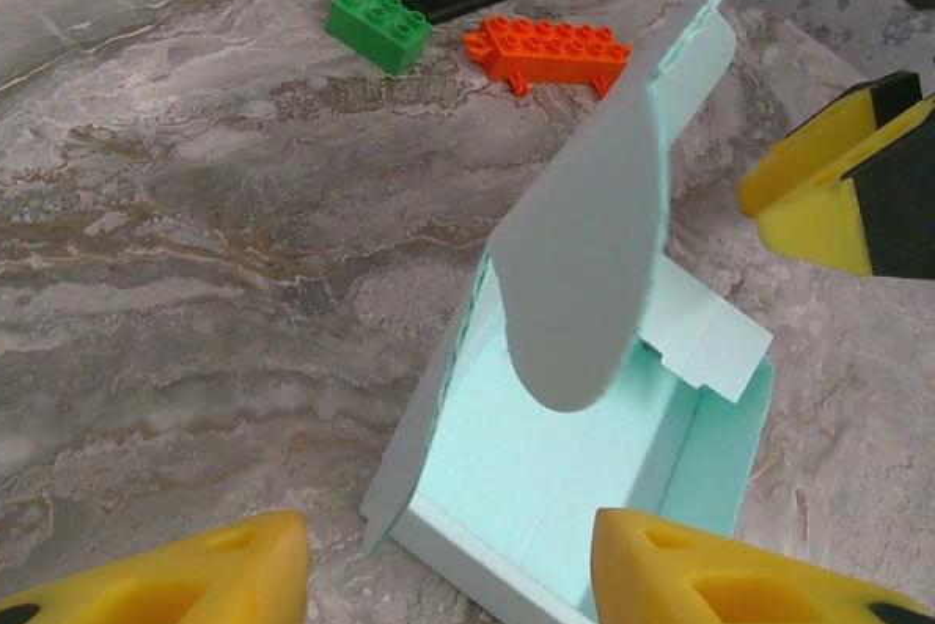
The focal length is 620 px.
Q: To crop the lid out of the photo while keeping the orange brick at <550, 52>, which edge should you trim from: bottom or top?
A: Bottom.
Q: If a flashlight at the green brick at <377, 24> were aimed straight at the lid, which way across the photo would its beam point, right or left?
A: Right.
Q: Does the green brick at <377, 24> fall short of being as close to the camera as the lid?
A: Yes.
Q: To stretch a string straight from the camera to one object, which needs the longer string, the lid or the green brick at <377, 24>?
A: The green brick.
Q: For someone facing the camera, would it be right to tell them the green brick at <377, 24> is on their right compared to the orange brick at <550, 52>?
A: Yes.
